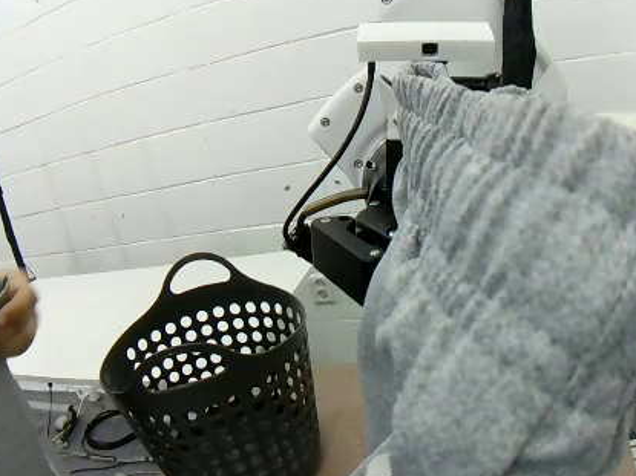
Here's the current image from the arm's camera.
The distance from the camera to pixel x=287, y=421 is 0.6 m.
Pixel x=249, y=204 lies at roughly 1.8 m from the camera.
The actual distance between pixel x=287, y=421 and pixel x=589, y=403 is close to 0.5 m.
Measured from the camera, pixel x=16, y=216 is 2.2 m away.
